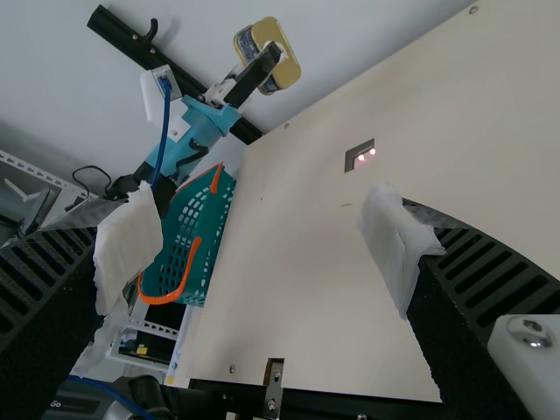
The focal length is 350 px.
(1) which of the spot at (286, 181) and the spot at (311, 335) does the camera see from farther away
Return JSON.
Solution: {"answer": "spot at (286, 181)"}
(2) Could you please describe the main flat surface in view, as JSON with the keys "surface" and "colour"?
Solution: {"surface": "tabletop", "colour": "cream"}
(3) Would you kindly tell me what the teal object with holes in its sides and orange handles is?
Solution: It is a plastic basket.
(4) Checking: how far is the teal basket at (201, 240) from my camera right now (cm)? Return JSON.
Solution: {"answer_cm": 79.5}
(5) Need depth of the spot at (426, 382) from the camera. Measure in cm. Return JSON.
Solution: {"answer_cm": 36.1}
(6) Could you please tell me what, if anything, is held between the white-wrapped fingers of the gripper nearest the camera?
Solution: Nothing, it is empty.
